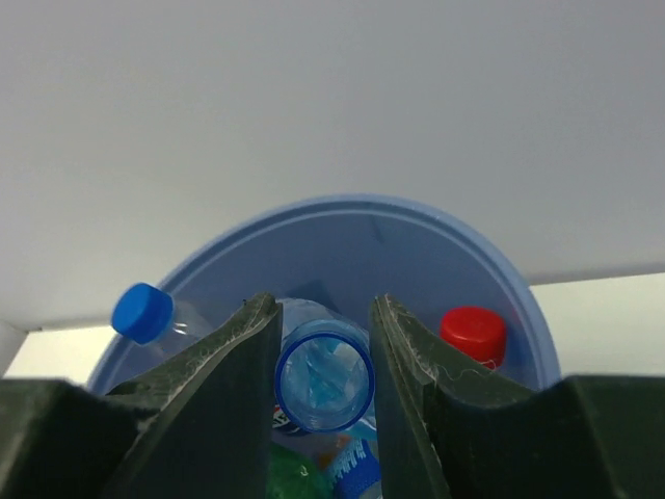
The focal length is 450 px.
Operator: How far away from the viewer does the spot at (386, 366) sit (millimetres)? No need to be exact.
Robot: 104mm
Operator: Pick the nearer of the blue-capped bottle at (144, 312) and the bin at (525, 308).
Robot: the bin
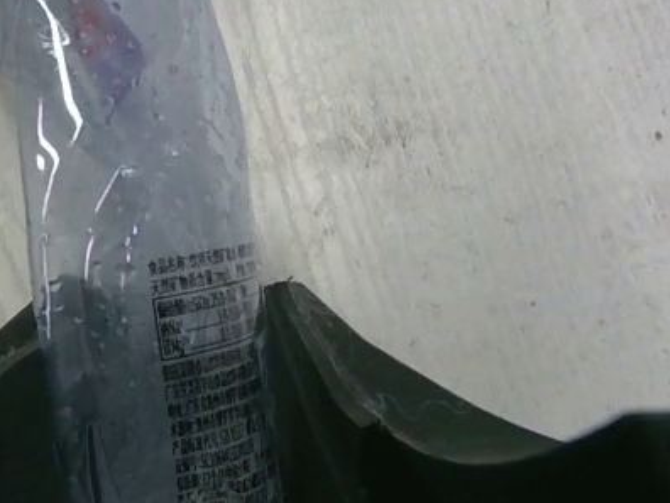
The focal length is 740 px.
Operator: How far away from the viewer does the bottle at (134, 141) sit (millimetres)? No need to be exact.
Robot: 116mm
